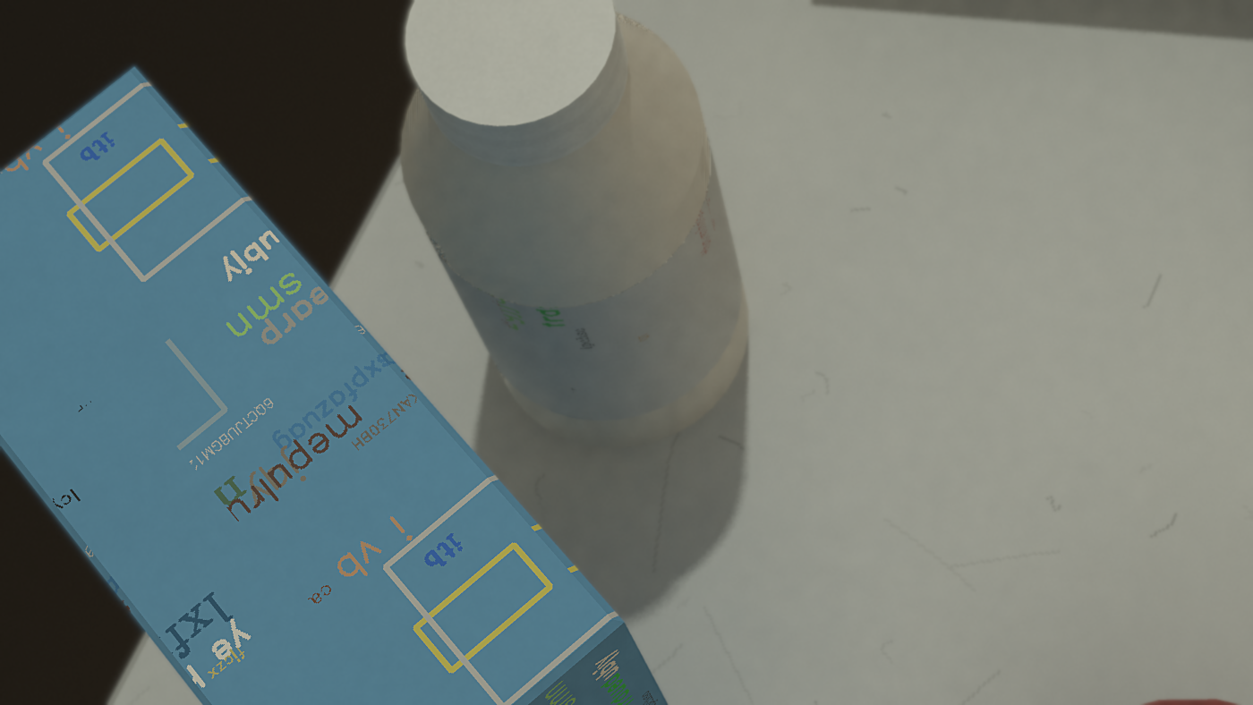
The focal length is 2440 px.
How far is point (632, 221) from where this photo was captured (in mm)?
362

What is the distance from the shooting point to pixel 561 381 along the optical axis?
407mm

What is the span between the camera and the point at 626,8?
0.47 metres

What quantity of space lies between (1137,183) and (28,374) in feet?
0.80

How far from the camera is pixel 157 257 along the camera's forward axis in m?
0.26

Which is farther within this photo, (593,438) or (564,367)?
(593,438)

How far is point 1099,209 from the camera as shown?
441 millimetres

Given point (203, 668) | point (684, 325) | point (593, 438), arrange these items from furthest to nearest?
point (593, 438) → point (684, 325) → point (203, 668)

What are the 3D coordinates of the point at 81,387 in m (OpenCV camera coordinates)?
(-0.057, 0.004, 0.255)

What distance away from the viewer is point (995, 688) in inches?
16.22

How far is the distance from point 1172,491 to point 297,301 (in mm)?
211

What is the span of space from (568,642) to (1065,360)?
21.2 centimetres

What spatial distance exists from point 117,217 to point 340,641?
0.06 meters

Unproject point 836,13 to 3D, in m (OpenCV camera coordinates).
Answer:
(0.040, -0.064, 0.463)

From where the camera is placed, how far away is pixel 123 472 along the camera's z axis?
251mm

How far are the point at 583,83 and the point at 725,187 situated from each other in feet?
0.39

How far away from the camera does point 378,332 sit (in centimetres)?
45.2

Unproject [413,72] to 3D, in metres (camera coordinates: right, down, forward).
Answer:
(-0.030, -0.039, 0.341)

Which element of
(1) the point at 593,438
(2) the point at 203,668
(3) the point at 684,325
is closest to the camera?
(2) the point at 203,668

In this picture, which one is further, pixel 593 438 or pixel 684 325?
pixel 593 438

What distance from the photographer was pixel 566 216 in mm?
357

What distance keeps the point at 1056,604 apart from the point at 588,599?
19.3 cm
